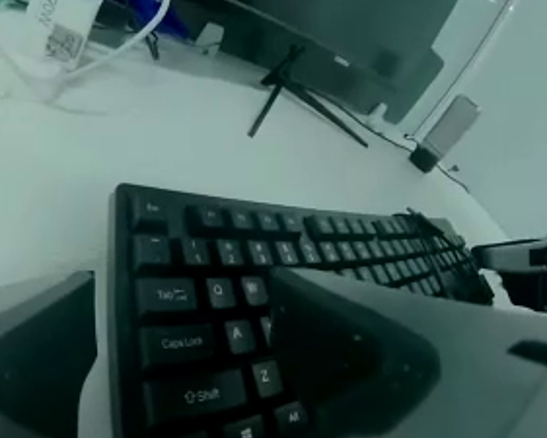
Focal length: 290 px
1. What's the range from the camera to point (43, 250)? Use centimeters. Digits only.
11.9
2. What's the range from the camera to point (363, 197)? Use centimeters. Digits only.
40.9
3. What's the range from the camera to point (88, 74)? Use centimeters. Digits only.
21.3
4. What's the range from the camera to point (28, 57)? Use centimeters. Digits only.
13.4
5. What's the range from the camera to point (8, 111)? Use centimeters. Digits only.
13.7
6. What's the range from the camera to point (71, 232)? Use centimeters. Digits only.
13.3
